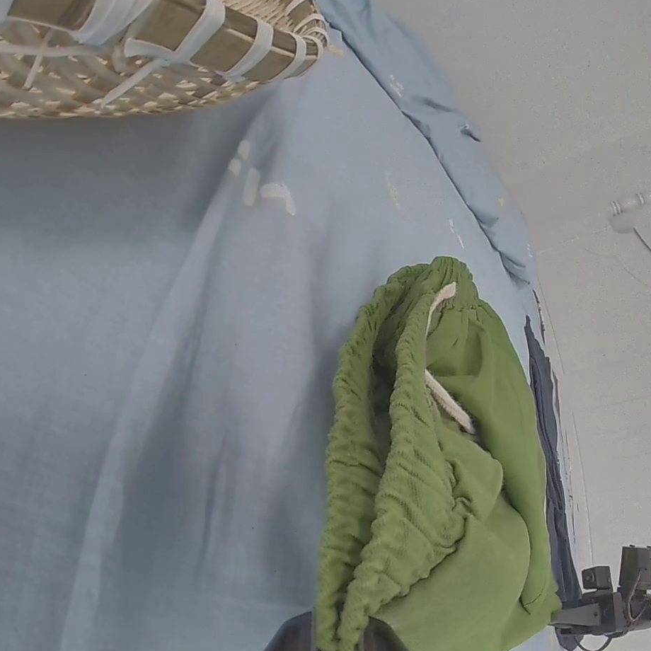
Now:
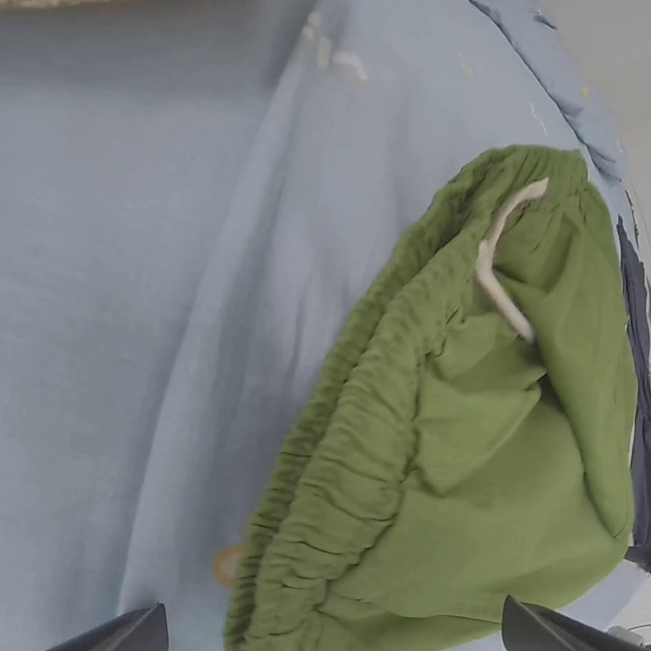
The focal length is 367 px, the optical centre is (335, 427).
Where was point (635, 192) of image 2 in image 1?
[542, 292]
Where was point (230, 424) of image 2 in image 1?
[128, 620]
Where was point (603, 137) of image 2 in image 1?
[515, 244]
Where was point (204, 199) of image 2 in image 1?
[102, 363]
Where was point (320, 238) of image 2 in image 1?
[229, 399]
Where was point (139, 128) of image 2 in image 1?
[37, 271]
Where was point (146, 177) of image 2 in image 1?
[39, 336]
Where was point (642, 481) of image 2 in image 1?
[557, 567]
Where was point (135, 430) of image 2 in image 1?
[28, 635]
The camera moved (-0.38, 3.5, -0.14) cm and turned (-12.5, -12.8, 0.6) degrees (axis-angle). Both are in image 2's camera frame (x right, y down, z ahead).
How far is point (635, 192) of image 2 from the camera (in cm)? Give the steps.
Match in image 1: (542, 292)
Lens distortion: too large to triangulate
Depth ~ 85.7 cm
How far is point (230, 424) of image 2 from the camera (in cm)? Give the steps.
Match in image 1: (128, 620)
Lens distortion: too large to triangulate
Depth ~ 11.2 cm
